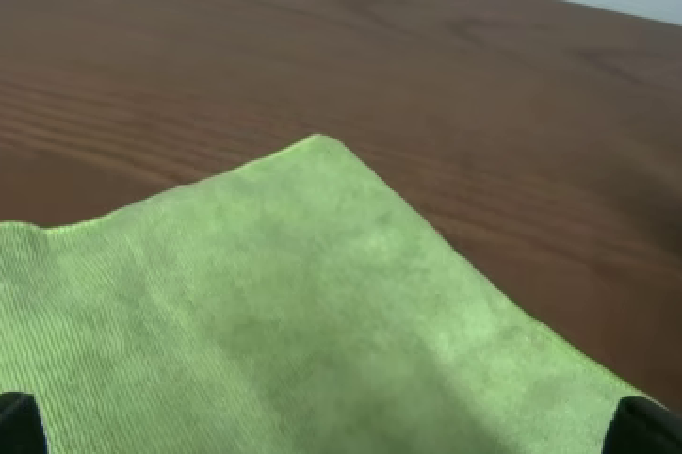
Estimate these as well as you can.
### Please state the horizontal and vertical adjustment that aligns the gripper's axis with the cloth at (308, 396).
0.4 cm to the left, 10.5 cm down

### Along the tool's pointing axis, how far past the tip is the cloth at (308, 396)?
12.0 cm

